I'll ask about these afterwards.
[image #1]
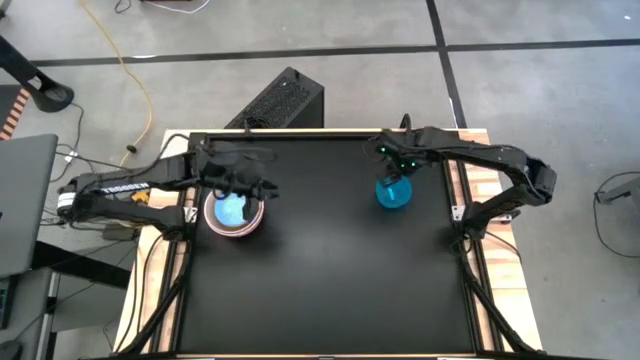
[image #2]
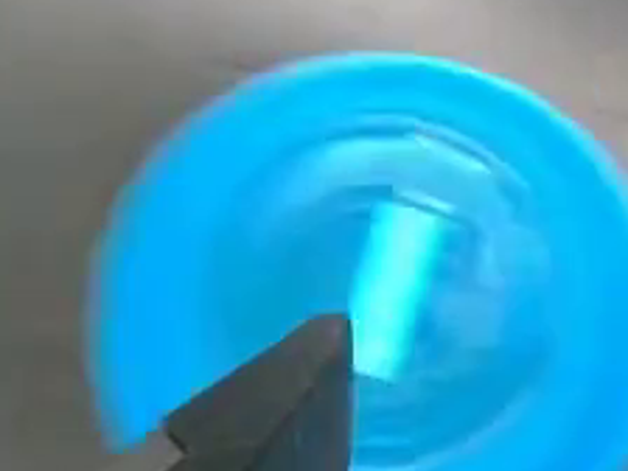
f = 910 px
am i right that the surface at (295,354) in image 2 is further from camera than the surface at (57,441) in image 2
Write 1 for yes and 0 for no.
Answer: 0
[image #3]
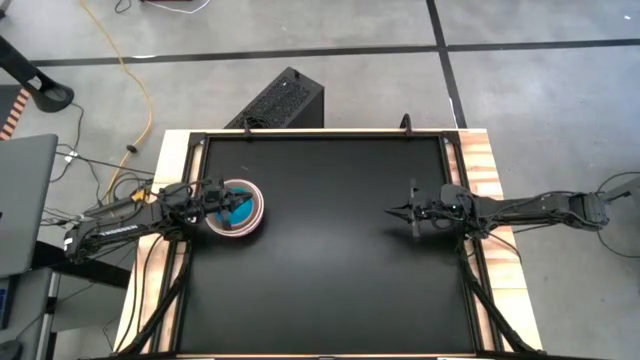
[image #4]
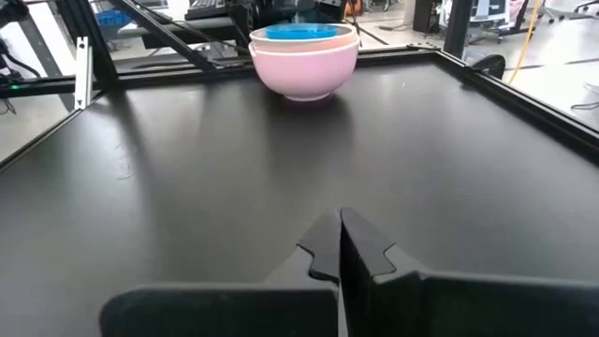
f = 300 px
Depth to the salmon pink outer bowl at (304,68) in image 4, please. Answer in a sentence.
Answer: I'd say 45 centimeters.
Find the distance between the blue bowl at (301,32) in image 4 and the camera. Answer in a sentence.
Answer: Its depth is about 52 centimeters.
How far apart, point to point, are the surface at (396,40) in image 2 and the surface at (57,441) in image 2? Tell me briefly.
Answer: Somewhere around 13 centimeters.
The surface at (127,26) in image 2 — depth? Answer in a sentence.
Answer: It's about 22 centimeters away.
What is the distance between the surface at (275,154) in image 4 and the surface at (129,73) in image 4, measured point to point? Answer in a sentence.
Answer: It's about 46 centimeters.
